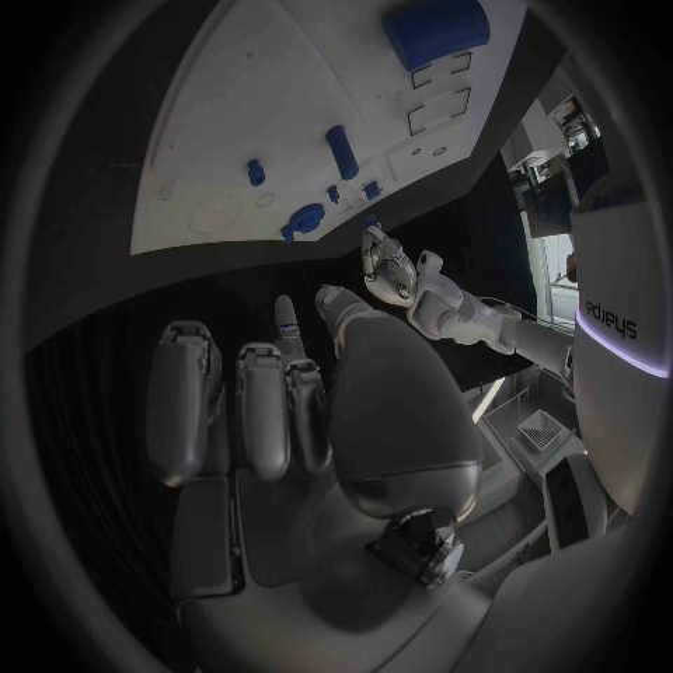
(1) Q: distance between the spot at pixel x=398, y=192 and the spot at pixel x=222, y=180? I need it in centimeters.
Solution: 37.0
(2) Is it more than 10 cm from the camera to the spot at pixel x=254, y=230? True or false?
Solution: true
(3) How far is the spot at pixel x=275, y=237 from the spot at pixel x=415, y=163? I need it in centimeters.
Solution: 25.9
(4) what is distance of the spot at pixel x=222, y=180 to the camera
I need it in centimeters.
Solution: 11.6
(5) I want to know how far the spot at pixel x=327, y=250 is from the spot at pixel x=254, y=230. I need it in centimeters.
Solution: 39.4
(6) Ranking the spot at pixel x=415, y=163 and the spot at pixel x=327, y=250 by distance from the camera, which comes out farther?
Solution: spot at pixel x=327, y=250
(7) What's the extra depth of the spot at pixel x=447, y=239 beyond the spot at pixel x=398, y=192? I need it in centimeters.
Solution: 58.2
